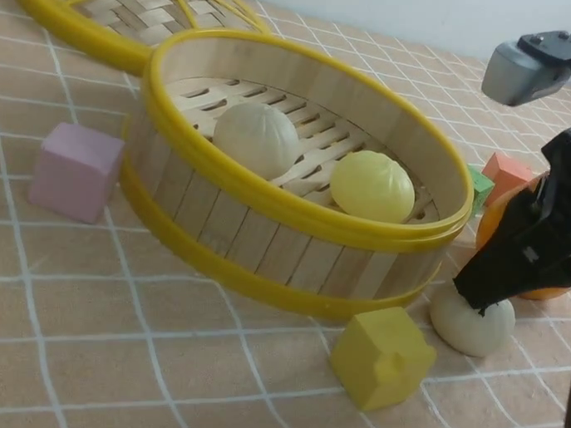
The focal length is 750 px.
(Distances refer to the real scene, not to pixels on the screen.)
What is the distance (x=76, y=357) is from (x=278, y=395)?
0.312 ft

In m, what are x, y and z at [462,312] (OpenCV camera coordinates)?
(0.103, 0.058, 0.433)

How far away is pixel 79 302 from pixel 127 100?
204mm

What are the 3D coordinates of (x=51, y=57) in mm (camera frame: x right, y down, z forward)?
(-161, -108, 530)

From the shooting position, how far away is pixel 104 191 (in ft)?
1.300

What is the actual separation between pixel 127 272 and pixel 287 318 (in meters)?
0.088

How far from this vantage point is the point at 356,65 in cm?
78.0

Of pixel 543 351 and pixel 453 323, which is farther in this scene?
pixel 543 351

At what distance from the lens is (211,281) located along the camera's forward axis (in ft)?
1.344

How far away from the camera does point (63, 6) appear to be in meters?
0.559

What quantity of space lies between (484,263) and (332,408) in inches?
4.54

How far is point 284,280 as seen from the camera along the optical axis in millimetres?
405

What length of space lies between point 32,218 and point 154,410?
0.127m

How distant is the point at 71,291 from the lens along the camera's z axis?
361mm

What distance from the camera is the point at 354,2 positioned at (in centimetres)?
86.6

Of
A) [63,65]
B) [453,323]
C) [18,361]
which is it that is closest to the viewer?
[18,361]

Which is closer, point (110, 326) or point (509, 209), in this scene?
point (110, 326)

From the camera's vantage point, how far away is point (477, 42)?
98.2cm

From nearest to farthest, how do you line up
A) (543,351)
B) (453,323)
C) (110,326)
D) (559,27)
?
(110,326) → (453,323) → (543,351) → (559,27)

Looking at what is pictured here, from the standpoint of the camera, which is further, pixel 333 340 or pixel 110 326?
pixel 333 340

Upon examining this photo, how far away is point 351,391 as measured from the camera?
0.380 metres

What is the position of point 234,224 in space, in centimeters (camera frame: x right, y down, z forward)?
(-2.6, 0.6, 39.4)

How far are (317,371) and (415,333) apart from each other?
5.4cm
